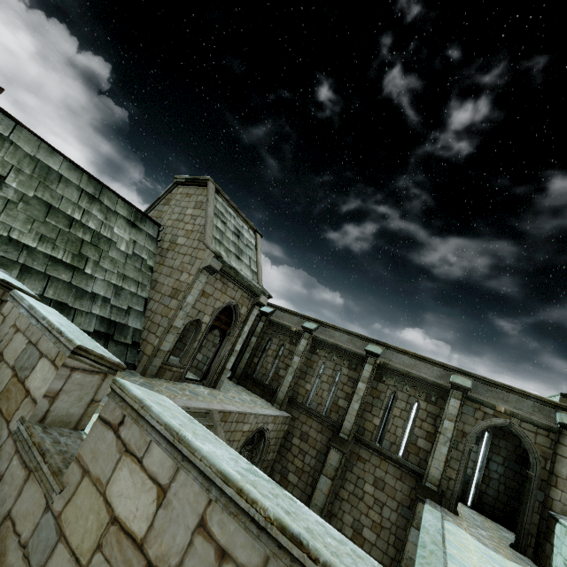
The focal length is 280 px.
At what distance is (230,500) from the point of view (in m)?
1.65

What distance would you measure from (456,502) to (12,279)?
15307mm

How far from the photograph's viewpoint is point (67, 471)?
2303 millimetres

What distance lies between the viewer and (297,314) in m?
17.0

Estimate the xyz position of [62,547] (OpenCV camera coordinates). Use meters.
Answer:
(-1.58, 1.89, 2.03)

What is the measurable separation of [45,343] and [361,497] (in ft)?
44.7

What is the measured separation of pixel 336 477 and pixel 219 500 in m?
12.9

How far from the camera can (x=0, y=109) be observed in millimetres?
8195

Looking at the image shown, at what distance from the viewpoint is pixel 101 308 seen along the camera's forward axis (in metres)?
9.37

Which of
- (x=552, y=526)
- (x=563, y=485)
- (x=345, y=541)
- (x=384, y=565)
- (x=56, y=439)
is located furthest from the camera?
(x=384, y=565)

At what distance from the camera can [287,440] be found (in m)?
14.4

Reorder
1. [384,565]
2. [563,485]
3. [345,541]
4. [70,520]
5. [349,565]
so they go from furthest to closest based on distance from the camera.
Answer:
[384,565], [563,485], [70,520], [345,541], [349,565]

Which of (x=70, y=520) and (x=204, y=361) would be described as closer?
(x=70, y=520)

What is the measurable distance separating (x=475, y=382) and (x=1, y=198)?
17.6 meters

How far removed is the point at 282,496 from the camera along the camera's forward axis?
6.27 ft

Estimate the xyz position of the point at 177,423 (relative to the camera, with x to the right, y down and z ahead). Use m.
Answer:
(-0.80, 1.07, 2.15)

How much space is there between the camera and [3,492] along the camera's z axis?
254 cm

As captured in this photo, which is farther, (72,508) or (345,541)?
(72,508)

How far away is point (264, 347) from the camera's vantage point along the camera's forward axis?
17219mm

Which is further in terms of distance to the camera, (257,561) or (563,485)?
(563,485)

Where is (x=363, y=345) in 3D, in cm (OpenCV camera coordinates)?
(414, 318, 1465)

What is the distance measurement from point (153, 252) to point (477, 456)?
17537 mm

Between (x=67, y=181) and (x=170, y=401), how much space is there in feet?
33.3
